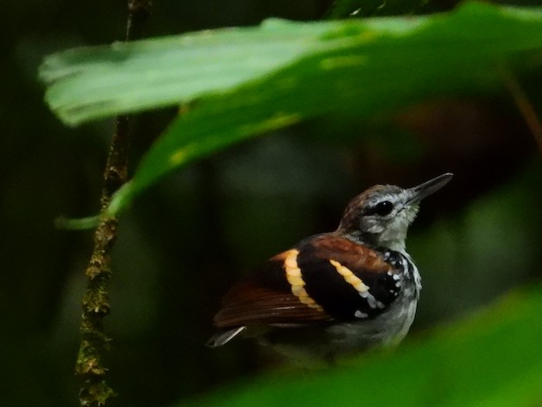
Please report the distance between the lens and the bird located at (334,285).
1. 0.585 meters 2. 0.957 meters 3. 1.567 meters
1
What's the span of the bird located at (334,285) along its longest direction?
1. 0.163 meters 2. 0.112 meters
2
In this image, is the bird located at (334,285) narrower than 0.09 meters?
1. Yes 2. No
1
